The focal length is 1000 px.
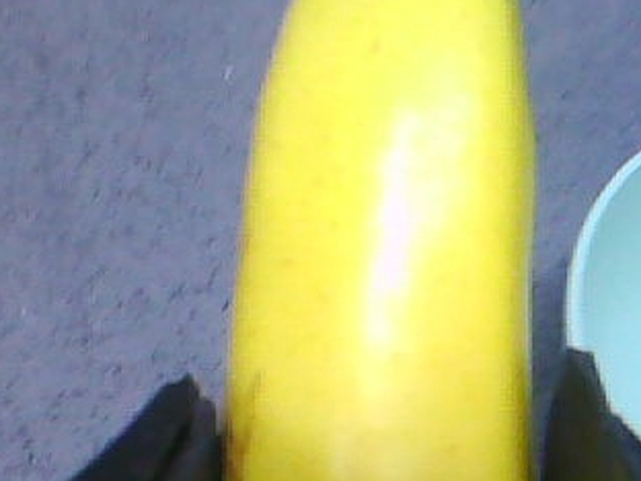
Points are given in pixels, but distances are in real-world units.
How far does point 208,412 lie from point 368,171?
0.111ft

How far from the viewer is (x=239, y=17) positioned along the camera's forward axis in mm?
498

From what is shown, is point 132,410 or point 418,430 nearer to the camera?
point 418,430

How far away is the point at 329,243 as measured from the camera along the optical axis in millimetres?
108

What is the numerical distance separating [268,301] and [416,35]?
0.112 feet

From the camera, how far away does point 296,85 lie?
0.386 feet

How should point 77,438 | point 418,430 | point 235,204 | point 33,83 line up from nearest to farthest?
point 418,430, point 77,438, point 235,204, point 33,83

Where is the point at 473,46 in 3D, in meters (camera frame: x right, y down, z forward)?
(0.018, -0.022, 0.114)

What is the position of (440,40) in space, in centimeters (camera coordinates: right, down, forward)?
(1.4, -2.3, 11.3)

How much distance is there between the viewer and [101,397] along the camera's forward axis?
0.36 metres

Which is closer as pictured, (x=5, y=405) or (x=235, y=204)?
(x=5, y=405)

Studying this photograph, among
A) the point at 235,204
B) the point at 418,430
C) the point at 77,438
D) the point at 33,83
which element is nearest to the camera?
the point at 418,430

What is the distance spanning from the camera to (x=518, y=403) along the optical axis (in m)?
0.11

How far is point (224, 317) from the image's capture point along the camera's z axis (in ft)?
1.26

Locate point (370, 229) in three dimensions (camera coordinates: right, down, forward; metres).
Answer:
(0.005, -0.001, 0.106)

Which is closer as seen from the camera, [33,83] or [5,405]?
[5,405]

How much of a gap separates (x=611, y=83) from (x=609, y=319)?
0.635ft

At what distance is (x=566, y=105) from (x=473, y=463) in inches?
15.15

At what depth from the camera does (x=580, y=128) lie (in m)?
0.46

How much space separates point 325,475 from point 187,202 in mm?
325

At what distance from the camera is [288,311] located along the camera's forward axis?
108 mm

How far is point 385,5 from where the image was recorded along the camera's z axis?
0.380ft
